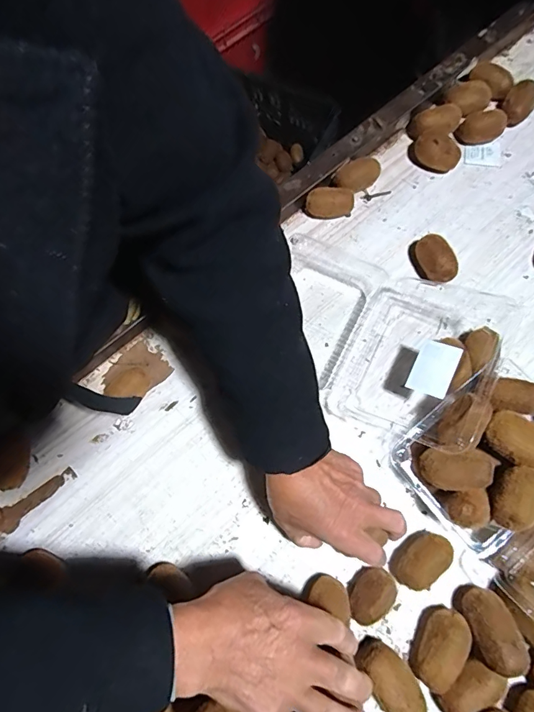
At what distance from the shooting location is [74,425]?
1.703 feet

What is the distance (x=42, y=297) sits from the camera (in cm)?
22.0

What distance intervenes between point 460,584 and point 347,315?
0.322m

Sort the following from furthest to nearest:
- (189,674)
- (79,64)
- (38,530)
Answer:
(38,530), (189,674), (79,64)

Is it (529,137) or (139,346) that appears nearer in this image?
(139,346)

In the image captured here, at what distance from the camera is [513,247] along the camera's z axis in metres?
0.580

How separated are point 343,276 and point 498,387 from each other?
0.737 feet

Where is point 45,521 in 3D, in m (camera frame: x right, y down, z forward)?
(-0.254, 0.189, 0.493)

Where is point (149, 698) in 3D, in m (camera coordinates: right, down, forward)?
(-0.083, 0.243, 0.305)

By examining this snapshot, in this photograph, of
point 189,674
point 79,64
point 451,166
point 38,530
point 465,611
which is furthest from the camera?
point 451,166

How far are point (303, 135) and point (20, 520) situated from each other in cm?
152.4

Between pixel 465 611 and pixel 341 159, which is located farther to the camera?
pixel 341 159

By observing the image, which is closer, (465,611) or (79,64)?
(79,64)

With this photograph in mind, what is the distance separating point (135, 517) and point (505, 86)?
789 millimetres

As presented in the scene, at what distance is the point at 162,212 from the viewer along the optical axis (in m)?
0.294

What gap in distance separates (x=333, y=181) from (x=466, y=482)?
1.340 ft

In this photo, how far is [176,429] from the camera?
512mm

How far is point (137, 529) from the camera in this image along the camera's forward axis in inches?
19.11

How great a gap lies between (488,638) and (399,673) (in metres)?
0.090

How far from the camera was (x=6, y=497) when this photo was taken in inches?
19.72

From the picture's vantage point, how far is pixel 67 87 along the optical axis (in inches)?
6.90

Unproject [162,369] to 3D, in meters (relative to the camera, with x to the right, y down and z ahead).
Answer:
(-0.129, 0.017, 0.533)

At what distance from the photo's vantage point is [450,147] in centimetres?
59.7
